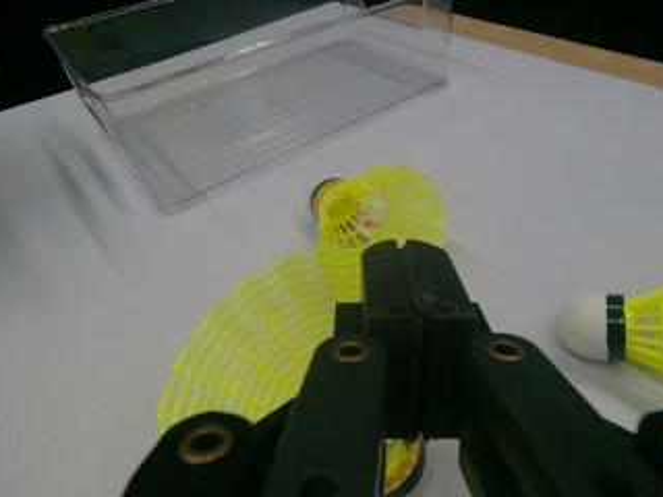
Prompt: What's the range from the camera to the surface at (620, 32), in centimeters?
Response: 146.4cm

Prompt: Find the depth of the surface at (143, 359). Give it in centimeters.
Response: 21.1cm

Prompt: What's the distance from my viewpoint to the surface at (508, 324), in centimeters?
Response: 19.7cm

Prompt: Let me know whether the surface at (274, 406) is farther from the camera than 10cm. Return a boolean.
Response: true

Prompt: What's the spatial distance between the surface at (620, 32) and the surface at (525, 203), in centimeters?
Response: 165.9cm

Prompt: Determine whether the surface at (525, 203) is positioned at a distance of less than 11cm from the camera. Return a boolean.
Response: false

